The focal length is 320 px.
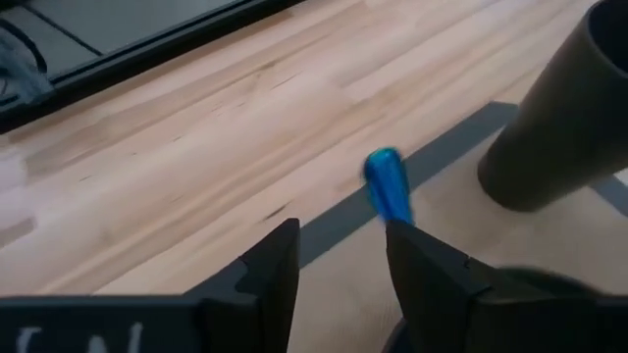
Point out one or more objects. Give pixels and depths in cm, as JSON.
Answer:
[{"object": "blue handle", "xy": [393, 205], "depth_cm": 13.2}]

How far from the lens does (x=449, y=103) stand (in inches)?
11.71

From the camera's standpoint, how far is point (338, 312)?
0.693 feet

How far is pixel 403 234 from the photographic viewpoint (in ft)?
0.292

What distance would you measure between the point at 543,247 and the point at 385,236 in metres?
0.118

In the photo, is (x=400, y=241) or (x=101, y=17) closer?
(x=400, y=241)

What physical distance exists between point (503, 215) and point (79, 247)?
31.8cm

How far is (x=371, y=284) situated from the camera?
22.0cm

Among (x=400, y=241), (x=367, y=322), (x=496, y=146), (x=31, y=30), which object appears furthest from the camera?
(x=31, y=30)

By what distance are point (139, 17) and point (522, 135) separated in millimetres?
381

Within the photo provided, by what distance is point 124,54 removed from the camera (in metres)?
0.297

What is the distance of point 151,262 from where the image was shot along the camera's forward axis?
0.224m

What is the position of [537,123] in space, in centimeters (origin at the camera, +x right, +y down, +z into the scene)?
(13.0, -3.3, 18.5)

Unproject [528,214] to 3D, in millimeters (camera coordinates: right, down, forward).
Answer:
(166, 27, 247)

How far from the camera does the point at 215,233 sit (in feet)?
0.770

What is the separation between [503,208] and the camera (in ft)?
0.815

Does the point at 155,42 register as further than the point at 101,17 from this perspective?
No

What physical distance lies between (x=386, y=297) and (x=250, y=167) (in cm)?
14.4
